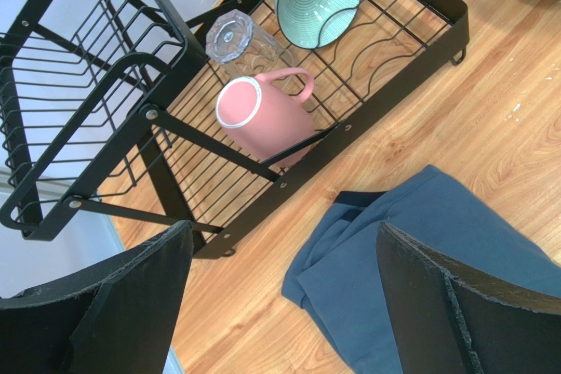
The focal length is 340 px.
Report the depth value at the pink mug. Give it in cm. Tell me briefly.
Looks like 34.4 centimetres.
How far away along the pointing direction is the paler teal bowl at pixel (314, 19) from the gripper fingertips? Give it in cm. Tell me briefly.
Around 38.5 centimetres to go.
Which way must you shift to be aligned with the blue-grey cloth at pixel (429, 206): left or right? Tell me briefly.
Easy: right.
From the jaws, how far left or right is the pink mug? Give it in cm. Answer in a sentence.
I'd say 2.4 centimetres left.
The gripper needs to line up with the paler teal bowl; what side-to-side move does that take? Give it in cm. Reply in plain English.
3.6 centimetres right to line up with the paler teal bowl.
from the fingertips, is the dish rack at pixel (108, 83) under 9 centimetres away
nope
How far ahead of the fingertips is the blue-grey cloth, measured along the gripper's pointing direction? Give it in cm. Tell me briefly.
Close to 11.5 centimetres.
